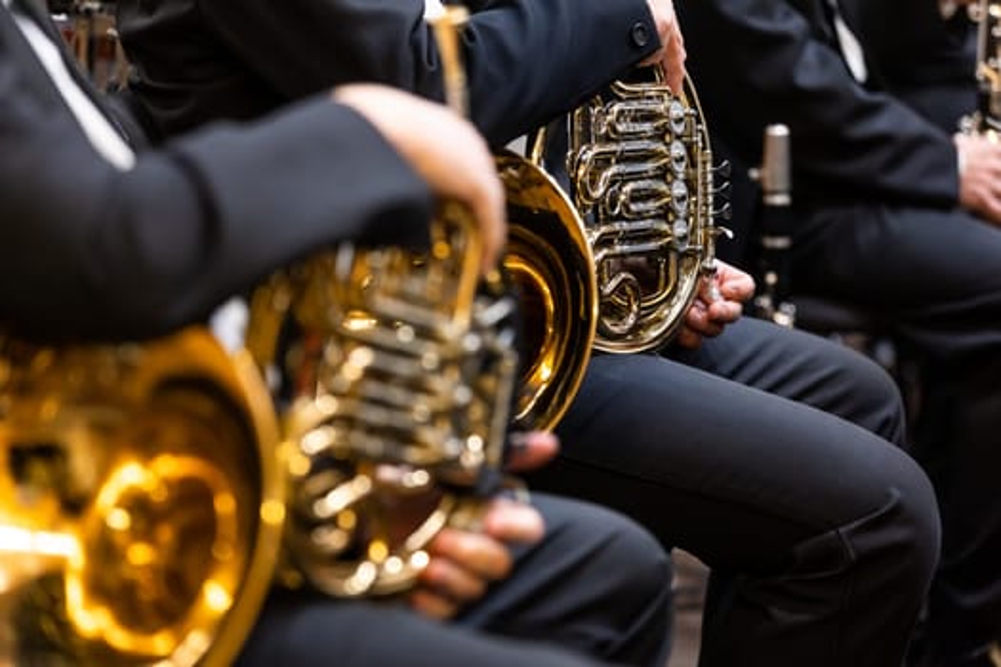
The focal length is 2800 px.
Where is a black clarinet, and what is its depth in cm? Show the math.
Location: (775, 227)
Edges: (775, 124), (776, 323)
Span in pixels = sqrt((776 - 775)^2 + (323 - 124)^2) = 199 px
Real span ≈ 28.9 cm
Distance from the camera = focal length * real span / span in pixels = 2800 * 28.9 / 199 = 406.6 cm
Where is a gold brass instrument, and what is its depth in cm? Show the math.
Location: (641, 204)
Edges: (637, 71), (649, 345)
Span in pixels = sqrt((649 - 637)^2 + (345 - 71)^2) = 274 px
Real span ≈ 32.9 cm
Distance from the camera = focal length * real span / span in pixels = 2800 * 32.9 / 274 = 336.2 cm
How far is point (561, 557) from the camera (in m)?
2.698
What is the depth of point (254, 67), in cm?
296.8
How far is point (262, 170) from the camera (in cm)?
239.0
